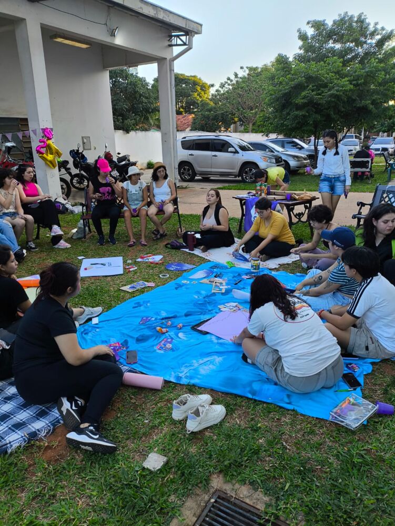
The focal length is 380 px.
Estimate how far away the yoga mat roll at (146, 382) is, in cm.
280.9
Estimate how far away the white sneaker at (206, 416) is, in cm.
239.6
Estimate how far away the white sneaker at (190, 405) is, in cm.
247.7
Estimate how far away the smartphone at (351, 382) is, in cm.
276.0
